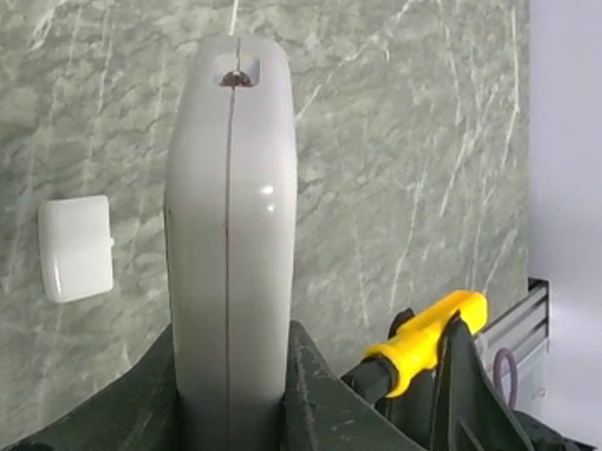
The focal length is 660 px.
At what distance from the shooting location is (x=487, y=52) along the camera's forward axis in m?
0.617

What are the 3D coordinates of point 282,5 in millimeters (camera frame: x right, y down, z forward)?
(-12, -134, 407)

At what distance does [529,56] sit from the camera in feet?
2.262

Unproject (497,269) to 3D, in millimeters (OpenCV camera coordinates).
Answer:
(201, 45, 684)

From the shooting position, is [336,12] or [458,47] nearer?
[336,12]

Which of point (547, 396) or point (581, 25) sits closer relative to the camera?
point (581, 25)

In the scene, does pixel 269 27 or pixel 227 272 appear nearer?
pixel 227 272

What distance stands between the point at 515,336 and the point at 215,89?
2.303 ft

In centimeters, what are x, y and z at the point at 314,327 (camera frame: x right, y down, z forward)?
(0.9, 7.2, 46.3)

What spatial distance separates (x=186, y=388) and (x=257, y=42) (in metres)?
0.054

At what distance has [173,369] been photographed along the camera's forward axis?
10.6cm

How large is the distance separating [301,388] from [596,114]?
0.684 m

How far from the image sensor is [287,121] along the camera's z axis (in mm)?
89

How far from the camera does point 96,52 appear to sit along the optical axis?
0.314 m

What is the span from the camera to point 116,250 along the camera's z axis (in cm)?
33.3

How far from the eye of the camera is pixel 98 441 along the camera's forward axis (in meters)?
0.078

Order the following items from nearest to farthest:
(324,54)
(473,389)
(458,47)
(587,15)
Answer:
(473,389) → (324,54) → (458,47) → (587,15)

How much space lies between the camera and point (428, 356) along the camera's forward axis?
0.778ft

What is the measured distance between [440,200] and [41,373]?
0.377 m

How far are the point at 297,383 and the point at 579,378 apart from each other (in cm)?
78.1

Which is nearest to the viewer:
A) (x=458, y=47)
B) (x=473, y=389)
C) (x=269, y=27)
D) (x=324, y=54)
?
(x=473, y=389)

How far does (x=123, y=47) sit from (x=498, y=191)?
450mm

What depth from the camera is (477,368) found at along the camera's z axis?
0.259m
